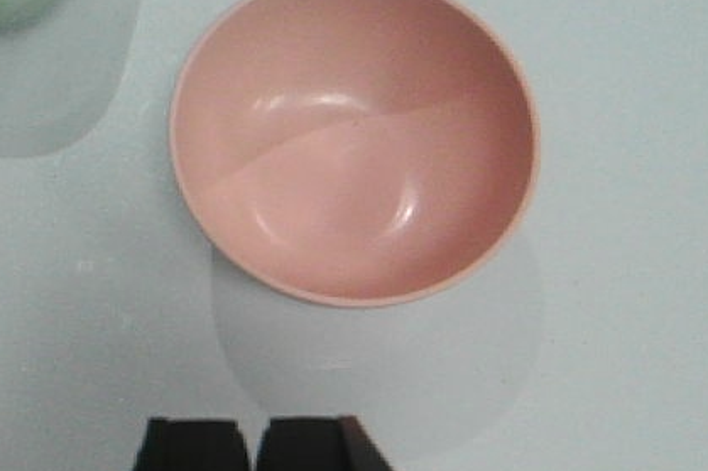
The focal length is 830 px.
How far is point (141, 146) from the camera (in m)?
0.366
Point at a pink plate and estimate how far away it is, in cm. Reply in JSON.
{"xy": [354, 120], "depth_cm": 35.2}
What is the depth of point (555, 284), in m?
0.348
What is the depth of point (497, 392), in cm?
33.5
